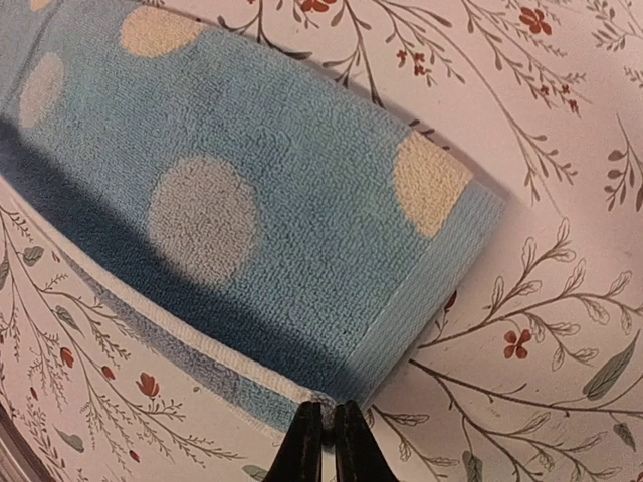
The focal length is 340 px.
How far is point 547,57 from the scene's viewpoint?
0.101 metres

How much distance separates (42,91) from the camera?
5.08 inches

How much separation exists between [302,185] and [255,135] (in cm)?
2.5

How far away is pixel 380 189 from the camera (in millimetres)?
103

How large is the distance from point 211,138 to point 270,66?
33 millimetres

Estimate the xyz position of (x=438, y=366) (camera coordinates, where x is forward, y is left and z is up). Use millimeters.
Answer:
(109, -40, -44)

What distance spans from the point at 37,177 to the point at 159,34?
9.4 cm

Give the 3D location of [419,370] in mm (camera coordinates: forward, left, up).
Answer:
(110, -34, -46)

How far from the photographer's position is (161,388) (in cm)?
12.6

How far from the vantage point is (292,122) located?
0.109 metres

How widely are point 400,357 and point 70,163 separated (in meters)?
0.164

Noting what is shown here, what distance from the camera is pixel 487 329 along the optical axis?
0.350 feet

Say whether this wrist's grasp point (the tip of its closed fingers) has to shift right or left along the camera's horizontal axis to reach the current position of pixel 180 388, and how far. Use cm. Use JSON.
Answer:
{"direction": "left", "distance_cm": 6.1}

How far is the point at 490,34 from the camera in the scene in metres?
0.104

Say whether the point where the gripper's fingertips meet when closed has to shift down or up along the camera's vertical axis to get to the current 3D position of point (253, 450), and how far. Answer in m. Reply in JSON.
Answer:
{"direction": "down", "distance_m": 0.035}

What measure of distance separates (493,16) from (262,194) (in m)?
0.114

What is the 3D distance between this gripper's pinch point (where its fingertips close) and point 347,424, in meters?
0.018

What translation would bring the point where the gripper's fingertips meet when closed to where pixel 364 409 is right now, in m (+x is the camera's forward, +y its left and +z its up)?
(0.018, -0.013, -0.009)

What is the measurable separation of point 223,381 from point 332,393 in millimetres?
39

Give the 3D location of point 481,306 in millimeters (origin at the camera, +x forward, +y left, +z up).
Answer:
(107, -54, -23)

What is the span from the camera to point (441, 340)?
4.30 inches

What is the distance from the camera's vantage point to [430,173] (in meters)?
0.100

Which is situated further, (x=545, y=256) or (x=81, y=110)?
(x=81, y=110)

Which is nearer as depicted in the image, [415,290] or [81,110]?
[415,290]
